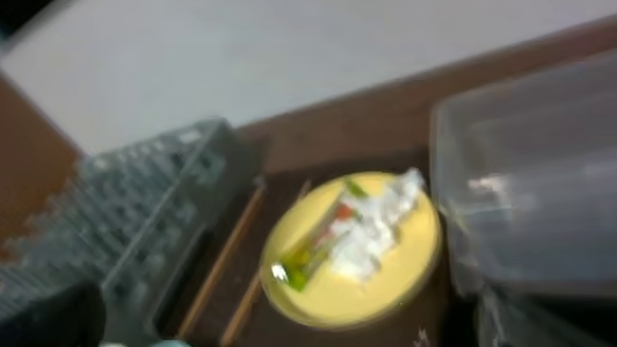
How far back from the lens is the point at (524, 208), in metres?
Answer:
0.242 m
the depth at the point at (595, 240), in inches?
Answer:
10.9 in
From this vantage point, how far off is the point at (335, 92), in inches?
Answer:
26.2 in
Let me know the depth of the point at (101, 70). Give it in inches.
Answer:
30.9 in
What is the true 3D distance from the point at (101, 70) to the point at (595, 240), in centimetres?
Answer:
86.8 cm
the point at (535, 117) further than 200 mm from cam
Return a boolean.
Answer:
true
